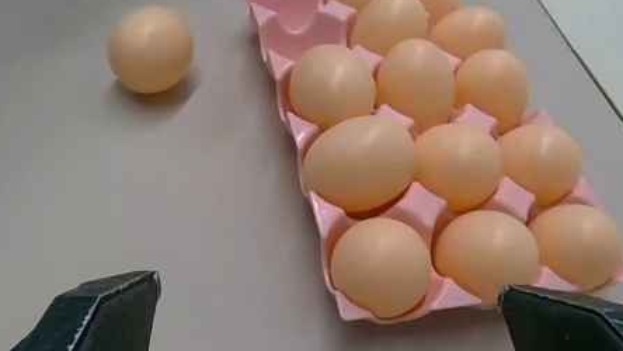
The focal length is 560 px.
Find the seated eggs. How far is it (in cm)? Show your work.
Pixel: (413, 79)
Edge pixels: (384, 57), (452, 107)
Size in pixels = sqrt((452 - 384)^2 + (107 - 57)^2) = 84 px
True size: about 4.1 cm
Distance from the camera = focal length * true size / size in pixels = 560 * 4.1 / 84 = 27.3 cm
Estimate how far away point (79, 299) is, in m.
0.074
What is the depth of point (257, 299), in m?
0.232
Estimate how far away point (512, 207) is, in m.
0.242
